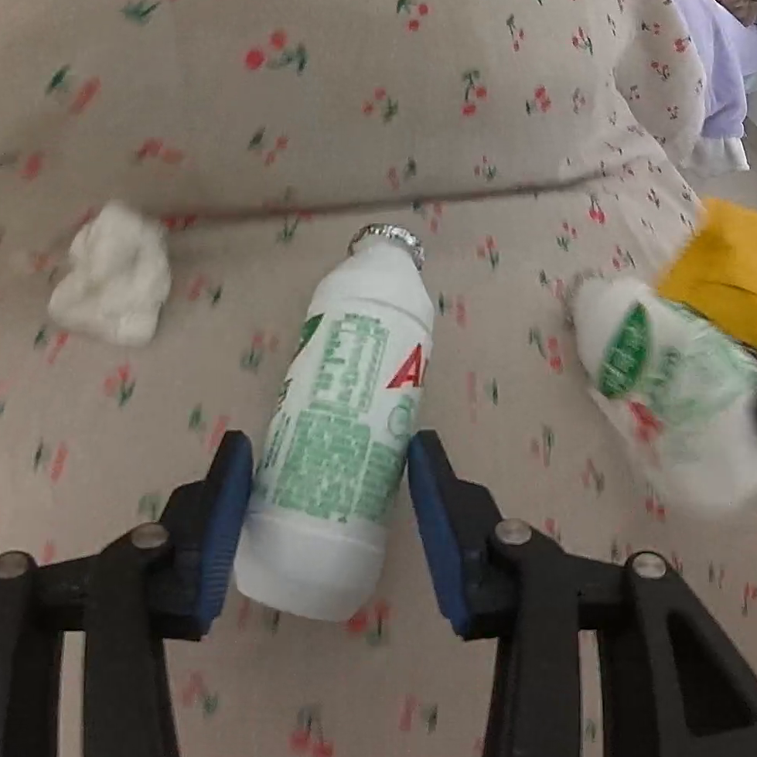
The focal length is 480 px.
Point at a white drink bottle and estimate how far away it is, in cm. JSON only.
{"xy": [340, 412], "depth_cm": 11.5}
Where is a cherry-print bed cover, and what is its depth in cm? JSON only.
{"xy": [193, 87], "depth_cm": 11.3}
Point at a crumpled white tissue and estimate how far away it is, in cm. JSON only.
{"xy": [114, 284], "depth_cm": 14.2}
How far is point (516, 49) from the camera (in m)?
0.148
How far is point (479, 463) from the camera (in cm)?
14.8
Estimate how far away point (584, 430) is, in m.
0.160
